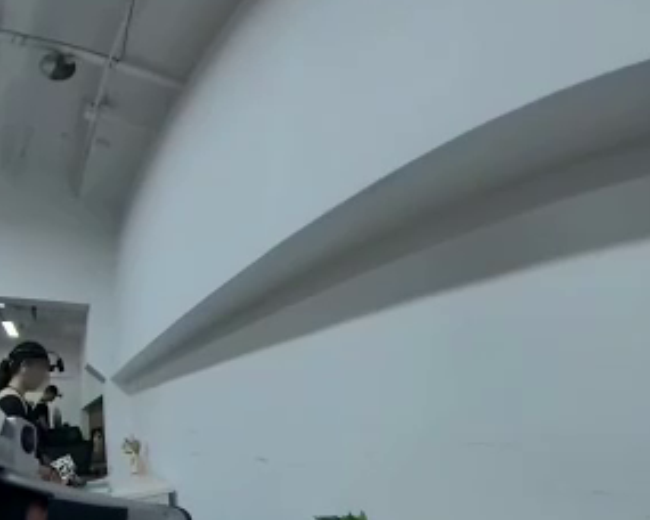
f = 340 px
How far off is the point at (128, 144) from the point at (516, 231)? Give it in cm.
They're about 307.6cm apart.

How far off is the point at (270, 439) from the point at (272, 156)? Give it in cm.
They're about 81.2cm apart.

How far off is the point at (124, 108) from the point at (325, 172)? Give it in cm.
They're about 244.6cm apart.

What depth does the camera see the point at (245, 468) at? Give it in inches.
Around 41.0in.

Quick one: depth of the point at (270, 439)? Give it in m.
It's 0.958m away.

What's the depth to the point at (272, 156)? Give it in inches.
About 37.3in from the camera.

